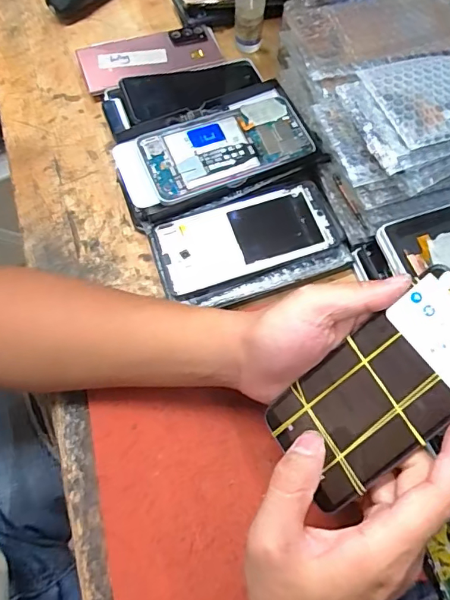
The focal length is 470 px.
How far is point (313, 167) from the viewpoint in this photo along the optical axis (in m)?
0.45

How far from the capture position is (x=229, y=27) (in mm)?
556

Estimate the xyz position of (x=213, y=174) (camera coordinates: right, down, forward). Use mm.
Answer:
(-10, -116, 415)

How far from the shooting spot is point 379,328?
0.985 feet

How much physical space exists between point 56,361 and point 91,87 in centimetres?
33.2

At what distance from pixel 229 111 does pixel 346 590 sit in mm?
380

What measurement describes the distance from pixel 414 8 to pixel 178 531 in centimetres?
46.8

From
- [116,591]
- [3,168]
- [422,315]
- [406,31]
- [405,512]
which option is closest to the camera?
[405,512]

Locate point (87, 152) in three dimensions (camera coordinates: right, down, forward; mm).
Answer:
(-143, -157, 481)

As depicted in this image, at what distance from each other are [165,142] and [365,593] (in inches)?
14.03

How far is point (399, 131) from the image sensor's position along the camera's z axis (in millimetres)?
326

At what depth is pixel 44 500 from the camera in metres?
0.48

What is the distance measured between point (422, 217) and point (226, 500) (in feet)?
0.89

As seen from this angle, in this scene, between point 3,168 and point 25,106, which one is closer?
point 25,106

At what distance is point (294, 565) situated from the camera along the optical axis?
0.25m

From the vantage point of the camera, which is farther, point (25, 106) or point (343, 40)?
point (25, 106)

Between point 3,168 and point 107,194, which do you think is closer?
point 107,194

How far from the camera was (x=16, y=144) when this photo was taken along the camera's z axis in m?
0.48

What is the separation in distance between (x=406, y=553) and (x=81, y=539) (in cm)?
21.7

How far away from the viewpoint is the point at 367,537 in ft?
0.82

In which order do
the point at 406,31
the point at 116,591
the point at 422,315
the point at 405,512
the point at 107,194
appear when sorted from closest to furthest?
the point at 405,512
the point at 422,315
the point at 116,591
the point at 406,31
the point at 107,194

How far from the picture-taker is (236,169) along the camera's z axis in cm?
42.0

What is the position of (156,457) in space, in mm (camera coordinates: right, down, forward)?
(-49, 111, 369)
